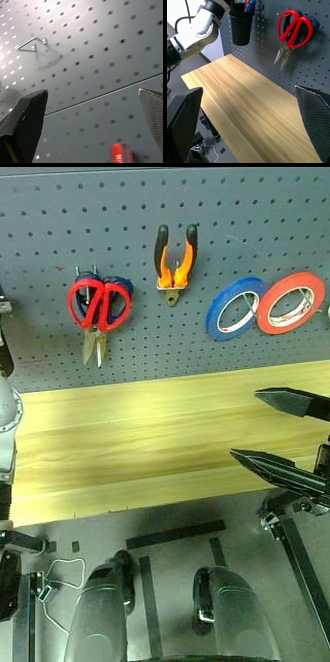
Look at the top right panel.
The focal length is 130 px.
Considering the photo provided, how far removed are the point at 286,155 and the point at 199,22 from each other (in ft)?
1.256

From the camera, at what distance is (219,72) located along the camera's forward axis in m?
0.617

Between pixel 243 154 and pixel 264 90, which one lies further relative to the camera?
pixel 264 90

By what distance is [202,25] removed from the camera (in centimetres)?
27.9

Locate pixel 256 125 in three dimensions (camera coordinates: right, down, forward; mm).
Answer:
(23, 136, 411)

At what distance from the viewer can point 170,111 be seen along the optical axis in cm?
6.3

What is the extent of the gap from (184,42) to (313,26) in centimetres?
29.6

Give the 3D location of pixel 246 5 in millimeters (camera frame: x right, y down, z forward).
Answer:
(-8, -229, 398)

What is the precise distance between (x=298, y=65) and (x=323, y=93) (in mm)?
378

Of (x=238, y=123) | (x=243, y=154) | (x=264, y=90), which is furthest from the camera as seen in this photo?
(x=264, y=90)

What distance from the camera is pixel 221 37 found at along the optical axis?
76.1cm

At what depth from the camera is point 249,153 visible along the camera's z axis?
1.155 ft

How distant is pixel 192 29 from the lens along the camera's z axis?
28.0 centimetres

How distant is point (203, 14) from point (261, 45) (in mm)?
285

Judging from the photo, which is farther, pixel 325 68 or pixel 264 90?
pixel 264 90

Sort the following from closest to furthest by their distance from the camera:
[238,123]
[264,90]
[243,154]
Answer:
[243,154]
[238,123]
[264,90]

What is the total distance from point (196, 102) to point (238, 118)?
14.33 inches

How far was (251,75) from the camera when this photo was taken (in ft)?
1.913

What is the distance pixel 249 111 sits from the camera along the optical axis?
0.451m

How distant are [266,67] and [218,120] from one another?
0.967 ft

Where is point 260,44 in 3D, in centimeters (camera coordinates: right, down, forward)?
(4.7, -14.6, 52.6)

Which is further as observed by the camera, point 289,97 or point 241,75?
point 241,75

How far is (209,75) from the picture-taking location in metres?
0.608
